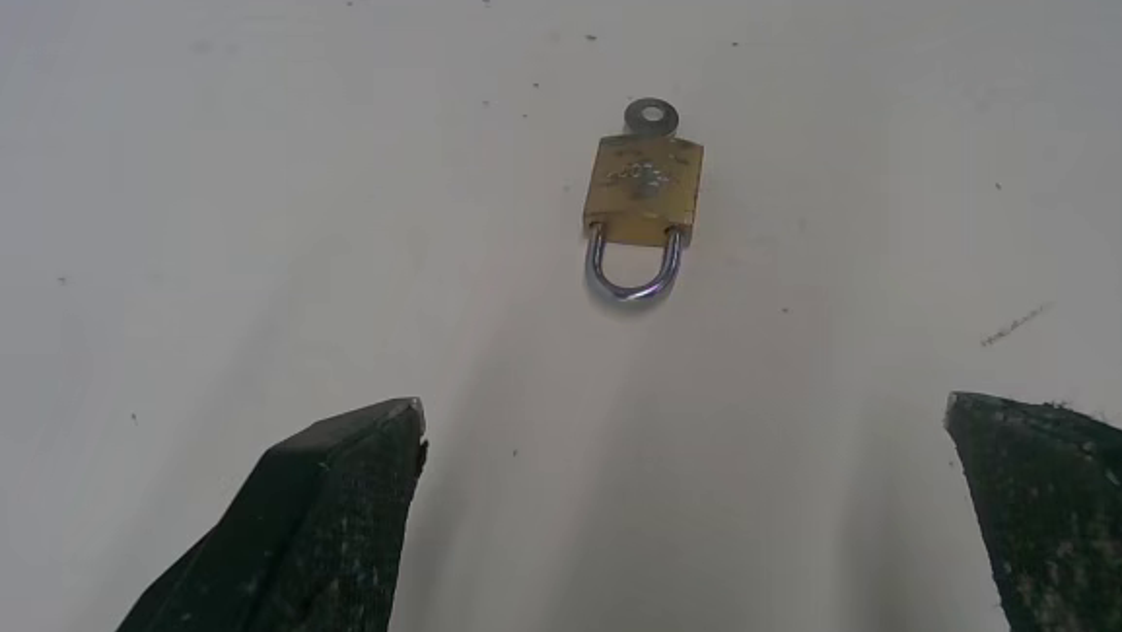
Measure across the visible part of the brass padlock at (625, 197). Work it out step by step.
Actual span ≈ 2.3 cm
Opposite edges: (588, 191), (694, 209)
Apparent span = √((694 − 588)² + (209 − 191)²) = 108 px
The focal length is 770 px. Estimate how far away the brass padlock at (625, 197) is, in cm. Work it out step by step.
Depth = focal length × actual span / apparent span = 770 × 2.3 / 108 = 16.4 cm
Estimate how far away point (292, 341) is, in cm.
16.6
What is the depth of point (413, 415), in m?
0.10
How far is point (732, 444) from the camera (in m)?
0.15
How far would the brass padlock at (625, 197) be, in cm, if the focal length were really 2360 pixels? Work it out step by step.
Depth = focal length × actual span / apparent span = 2360 × 2.3 / 108 = 50.3 cm
